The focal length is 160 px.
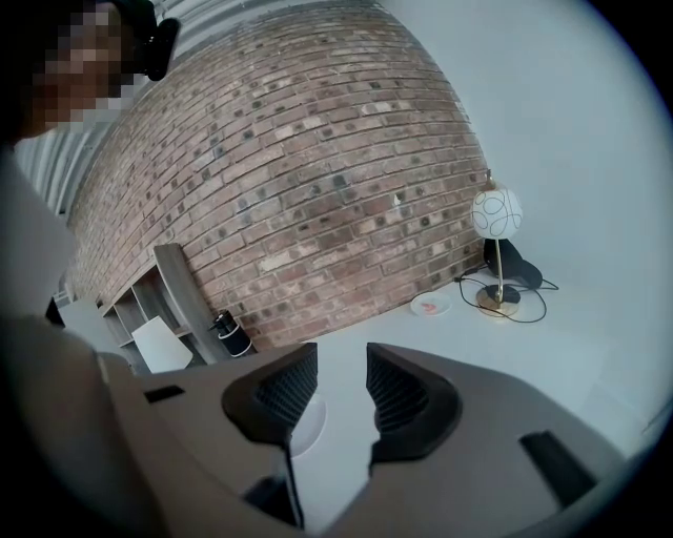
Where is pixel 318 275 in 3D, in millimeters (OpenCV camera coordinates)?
(-83, 39, 558)

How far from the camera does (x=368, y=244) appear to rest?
1.805 feet

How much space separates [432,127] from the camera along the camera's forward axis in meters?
0.467

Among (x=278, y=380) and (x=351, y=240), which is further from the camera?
(x=351, y=240)

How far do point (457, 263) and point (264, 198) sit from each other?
31.49 inches

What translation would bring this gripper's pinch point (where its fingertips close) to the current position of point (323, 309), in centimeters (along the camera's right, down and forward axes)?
(-6.2, 11.6, 48.2)

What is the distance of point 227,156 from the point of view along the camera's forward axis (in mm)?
429

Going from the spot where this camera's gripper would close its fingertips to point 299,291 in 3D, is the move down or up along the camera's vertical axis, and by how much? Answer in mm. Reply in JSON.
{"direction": "down", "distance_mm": 44}

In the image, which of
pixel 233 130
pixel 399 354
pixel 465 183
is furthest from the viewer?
pixel 465 183

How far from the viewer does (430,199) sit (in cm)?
53.3

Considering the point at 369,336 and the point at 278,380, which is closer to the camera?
the point at 278,380

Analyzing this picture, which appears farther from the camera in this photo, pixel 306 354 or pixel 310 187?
pixel 310 187

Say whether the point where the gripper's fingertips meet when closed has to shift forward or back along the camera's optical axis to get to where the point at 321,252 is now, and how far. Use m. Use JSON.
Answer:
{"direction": "forward", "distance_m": 0.434}

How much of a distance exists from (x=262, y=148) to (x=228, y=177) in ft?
0.503

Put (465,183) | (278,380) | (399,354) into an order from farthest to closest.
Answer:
1. (465,183)
2. (399,354)
3. (278,380)

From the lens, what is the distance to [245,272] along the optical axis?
52.9 cm

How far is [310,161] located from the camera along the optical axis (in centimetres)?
46.8

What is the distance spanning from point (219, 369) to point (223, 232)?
1.935 feet

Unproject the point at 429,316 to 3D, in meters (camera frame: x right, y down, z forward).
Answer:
(0.300, 0.178, 0.493)

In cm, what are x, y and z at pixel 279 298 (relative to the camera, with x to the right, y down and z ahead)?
(-23.2, 12.7, 56.3)

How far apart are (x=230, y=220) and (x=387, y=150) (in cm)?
60.0

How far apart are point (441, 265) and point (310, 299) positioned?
53.9 centimetres

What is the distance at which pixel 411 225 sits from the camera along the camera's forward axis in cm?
54.9

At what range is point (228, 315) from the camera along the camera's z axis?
0.478m

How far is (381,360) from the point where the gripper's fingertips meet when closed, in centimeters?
3.7

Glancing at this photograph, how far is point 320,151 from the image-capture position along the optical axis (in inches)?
18.25

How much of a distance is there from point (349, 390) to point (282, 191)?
0.621 m
